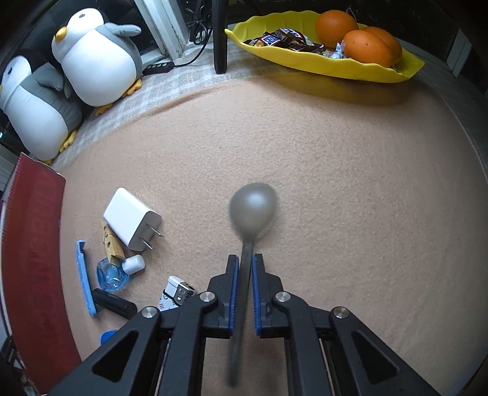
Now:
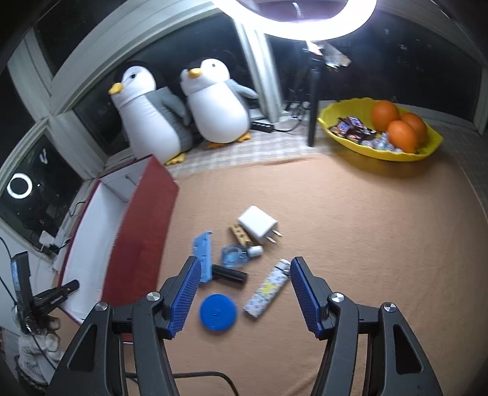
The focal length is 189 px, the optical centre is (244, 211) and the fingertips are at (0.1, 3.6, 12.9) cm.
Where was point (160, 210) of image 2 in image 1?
[41, 221]
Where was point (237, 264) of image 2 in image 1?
[120, 285]
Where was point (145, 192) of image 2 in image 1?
[17, 209]
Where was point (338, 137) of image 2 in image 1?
[262, 48]
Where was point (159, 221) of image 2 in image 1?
[43, 236]
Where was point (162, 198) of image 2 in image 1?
[41, 204]
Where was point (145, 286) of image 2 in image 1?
[53, 324]
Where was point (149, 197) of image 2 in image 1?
[23, 212]
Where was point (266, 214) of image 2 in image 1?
[138, 198]
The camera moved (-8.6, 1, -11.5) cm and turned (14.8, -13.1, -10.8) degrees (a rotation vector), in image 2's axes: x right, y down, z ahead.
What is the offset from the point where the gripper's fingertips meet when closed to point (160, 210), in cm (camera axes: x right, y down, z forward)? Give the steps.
In image 1: (41, 221)
Lens distortion: too large to triangulate
Depth ≈ 30.6 cm
Right of the camera ≈ -14.6 cm
Down from the camera ≈ -0.1 cm
From the fingertips = (right, down, depth) - fingertips = (-14.6, -0.1, 30.6) - (0.1, 3.6, 12.9) = (-14.7, -3.7, 17.7) cm
Would the fingertips close on that exact spot? no
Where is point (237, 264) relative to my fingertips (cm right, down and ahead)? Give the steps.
In image 1: (120, 285)
Lens distortion: too large to triangulate
Depth ≈ 24.8 cm
Right of the camera ≈ -1.0 cm
Down from the camera ≈ 7.1 cm
From the fingertips = (right, down, depth) - fingertips = (-1.0, 7.1, 24.8) - (0.1, 3.6, 12.9) = (-1.1, 3.5, 11.9) cm
Would the fingertips close on that exact spot? no
